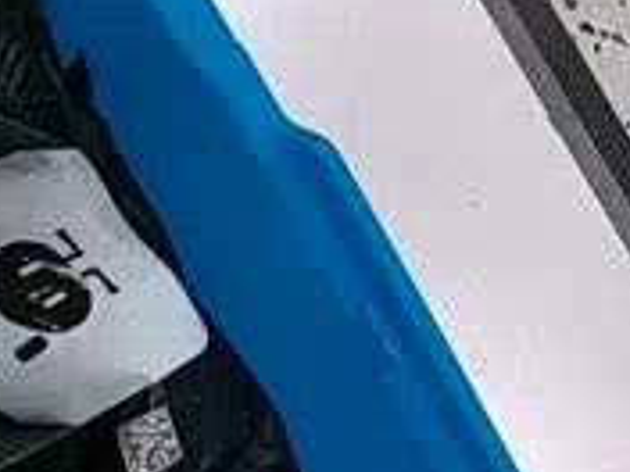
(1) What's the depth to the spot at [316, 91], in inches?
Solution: 11.2
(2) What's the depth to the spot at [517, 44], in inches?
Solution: 62.2
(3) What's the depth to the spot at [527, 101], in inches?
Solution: 13.4
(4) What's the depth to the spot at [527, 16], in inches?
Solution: 64.1
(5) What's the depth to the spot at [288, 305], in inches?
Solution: 7.4
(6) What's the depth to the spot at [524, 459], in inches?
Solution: 10.7
